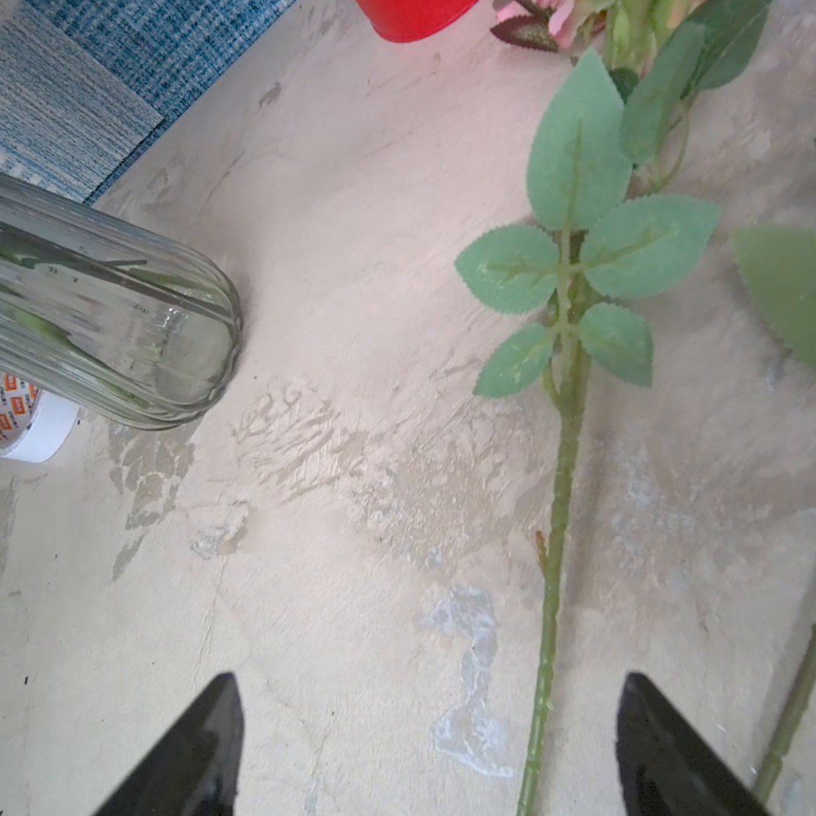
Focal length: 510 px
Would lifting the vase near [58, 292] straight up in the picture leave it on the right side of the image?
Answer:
no
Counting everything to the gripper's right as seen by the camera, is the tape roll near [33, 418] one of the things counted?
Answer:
no
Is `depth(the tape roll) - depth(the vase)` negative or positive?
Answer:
positive
